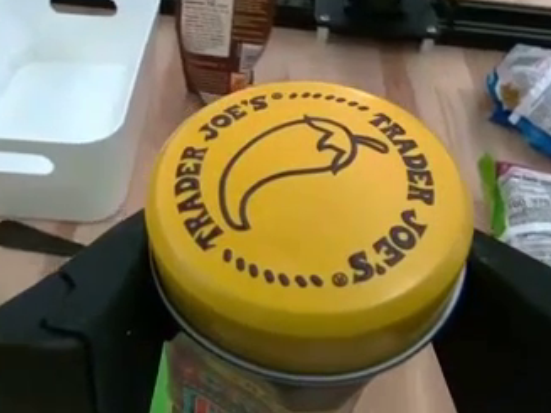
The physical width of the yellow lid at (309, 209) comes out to 4 centimeters.
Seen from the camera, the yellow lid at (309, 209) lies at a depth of 8 centimeters.
